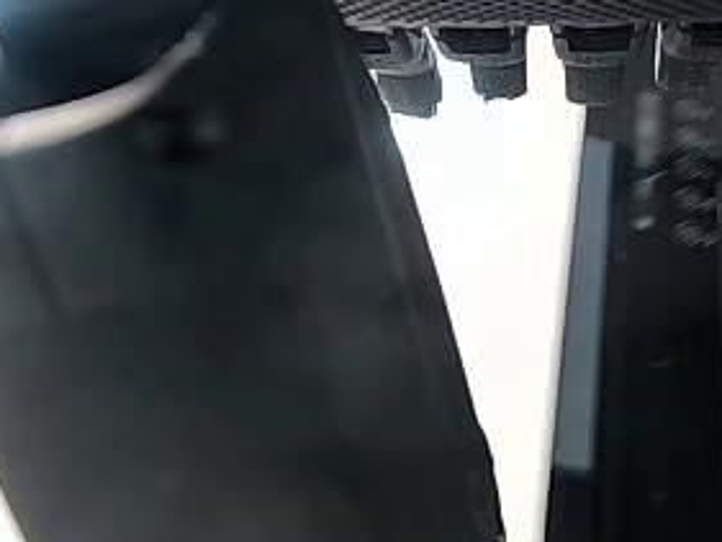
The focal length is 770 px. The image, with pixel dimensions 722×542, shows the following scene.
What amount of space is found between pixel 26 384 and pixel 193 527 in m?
0.016

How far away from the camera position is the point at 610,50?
0.120m

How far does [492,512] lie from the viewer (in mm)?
84

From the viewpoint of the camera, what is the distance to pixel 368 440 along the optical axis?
0.063 meters

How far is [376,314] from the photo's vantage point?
6.2 centimetres

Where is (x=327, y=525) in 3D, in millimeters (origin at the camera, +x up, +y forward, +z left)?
(-20, 64, 2)

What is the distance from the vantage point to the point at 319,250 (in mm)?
58

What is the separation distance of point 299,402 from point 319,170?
0.057ft

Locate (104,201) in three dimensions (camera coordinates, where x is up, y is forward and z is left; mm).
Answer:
(4, 53, 16)

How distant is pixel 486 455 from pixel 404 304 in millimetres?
31

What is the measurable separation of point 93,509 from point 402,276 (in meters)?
0.027

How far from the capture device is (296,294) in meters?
0.058

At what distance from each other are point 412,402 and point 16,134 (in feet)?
0.110

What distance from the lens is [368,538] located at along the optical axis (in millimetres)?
66

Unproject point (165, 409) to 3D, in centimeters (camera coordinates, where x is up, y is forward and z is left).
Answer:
(-1.0, 5.9, 1.3)

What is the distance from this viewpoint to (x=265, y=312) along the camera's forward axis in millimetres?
58

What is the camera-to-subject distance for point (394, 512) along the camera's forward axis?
6.6 centimetres
